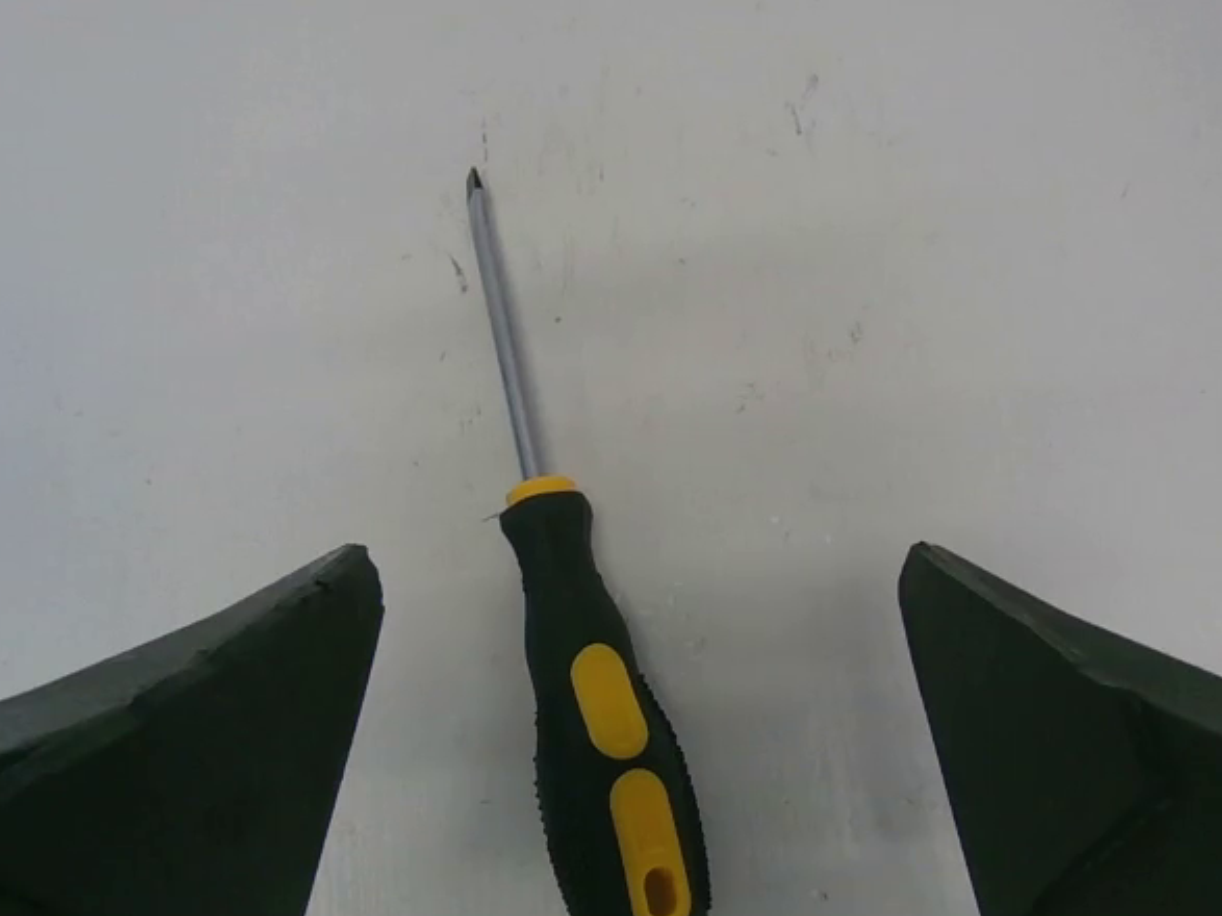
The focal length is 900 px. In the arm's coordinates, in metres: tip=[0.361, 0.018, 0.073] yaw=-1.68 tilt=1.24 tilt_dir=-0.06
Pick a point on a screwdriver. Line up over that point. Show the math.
Screwdriver: at (600, 721)
Going straight down, the gripper lands at: (683, 623)
Error right in the picture: about -0.014 m
Error up in the picture: about -0.023 m
Picture right, in the arm's axes = (cos(yaw), sin(yaw)) = (cos(-1.68), sin(-1.68)) = (-0.109, -0.994)
Picture up, in the arm's axes = (-sin(yaw), cos(yaw)) = (0.994, -0.109)
Move = error right * picture right + error up * picture up = -0.014 * (-0.109, -0.994) + (-0.023) * (0.994, -0.109) = (-0.021, 0.016) m
Goal = tip + move = (0.361, 0.018) + (-0.021, 0.016) = (0.340, 0.034) m
Length of the move = sqrt((-0.021)^2 + 0.016^2) = 0.026 m
Lined up before the move (within 0.02 m)? 0.026 >= 0.02, so no
